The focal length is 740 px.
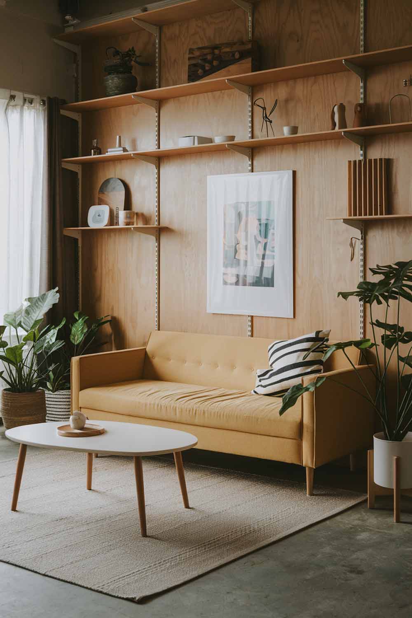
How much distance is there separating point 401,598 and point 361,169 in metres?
2.52

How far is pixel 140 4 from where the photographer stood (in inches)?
215

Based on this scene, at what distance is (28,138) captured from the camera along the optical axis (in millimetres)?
5578

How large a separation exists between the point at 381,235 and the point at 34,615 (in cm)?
292

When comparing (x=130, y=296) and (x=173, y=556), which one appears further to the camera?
(x=130, y=296)

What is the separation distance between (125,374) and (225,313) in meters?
0.80

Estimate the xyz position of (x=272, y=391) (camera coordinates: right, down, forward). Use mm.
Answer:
(387, 483, 4305)

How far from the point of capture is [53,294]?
17.6ft

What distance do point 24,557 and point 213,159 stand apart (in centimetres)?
309

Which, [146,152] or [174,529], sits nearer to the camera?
[174,529]

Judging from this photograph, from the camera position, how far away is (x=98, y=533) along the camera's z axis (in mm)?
3242

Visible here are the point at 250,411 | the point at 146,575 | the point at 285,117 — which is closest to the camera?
the point at 146,575

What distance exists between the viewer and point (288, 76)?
4672 millimetres

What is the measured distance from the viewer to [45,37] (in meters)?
5.73

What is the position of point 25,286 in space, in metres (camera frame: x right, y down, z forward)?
(-1.37, -0.17, 5.59)

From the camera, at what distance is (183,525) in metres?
3.35

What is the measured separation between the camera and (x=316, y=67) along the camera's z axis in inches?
175

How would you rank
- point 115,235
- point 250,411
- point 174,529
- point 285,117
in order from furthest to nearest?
1. point 115,235
2. point 285,117
3. point 250,411
4. point 174,529

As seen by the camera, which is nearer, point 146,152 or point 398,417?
point 398,417

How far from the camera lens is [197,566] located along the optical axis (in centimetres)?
288

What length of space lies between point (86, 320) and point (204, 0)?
2.45 m

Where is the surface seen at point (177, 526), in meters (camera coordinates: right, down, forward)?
(-0.13, 0.99, 3.33)

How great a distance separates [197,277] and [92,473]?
5.43ft
